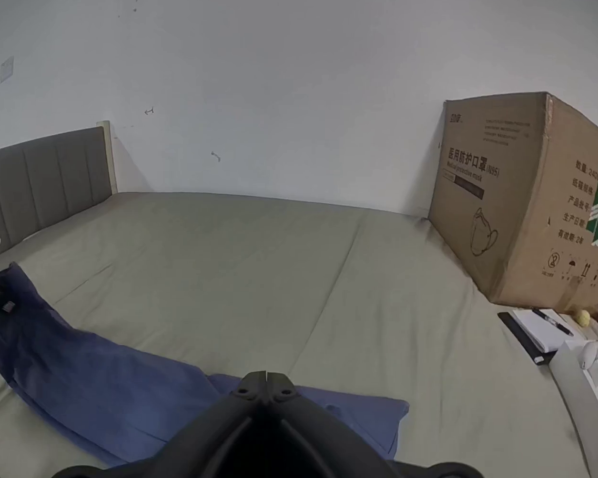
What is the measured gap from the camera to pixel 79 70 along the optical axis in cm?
92.1

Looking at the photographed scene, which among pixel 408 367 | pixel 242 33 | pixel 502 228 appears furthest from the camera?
pixel 242 33

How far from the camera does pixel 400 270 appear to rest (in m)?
0.638

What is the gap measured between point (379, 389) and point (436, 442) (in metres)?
0.110

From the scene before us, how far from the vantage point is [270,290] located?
0.514 m

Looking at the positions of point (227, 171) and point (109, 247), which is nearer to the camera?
point (109, 247)

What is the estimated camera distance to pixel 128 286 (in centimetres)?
47.0

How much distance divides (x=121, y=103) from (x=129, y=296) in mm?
1084

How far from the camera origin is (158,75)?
3.131 ft

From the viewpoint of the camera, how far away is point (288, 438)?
67mm

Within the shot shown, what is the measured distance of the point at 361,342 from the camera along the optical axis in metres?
0.403

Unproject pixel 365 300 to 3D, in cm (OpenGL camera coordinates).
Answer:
(13.2, -11.7, -51.2)

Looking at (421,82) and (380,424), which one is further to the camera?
(421,82)

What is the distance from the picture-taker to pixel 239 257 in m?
0.621

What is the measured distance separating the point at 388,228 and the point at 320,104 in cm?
53.2

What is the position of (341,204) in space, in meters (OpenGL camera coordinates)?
(0.178, 0.147, -1.124)

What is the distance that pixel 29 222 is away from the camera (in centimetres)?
65.6

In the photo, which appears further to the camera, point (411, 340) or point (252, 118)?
point (252, 118)

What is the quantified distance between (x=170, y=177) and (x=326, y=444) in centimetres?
128.9

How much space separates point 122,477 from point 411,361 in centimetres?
41.9

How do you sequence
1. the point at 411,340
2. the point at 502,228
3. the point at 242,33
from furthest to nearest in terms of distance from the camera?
the point at 242,33, the point at 502,228, the point at 411,340

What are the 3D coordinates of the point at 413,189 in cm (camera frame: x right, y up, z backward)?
(48.0, 21.1, -106.7)

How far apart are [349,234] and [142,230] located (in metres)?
0.633
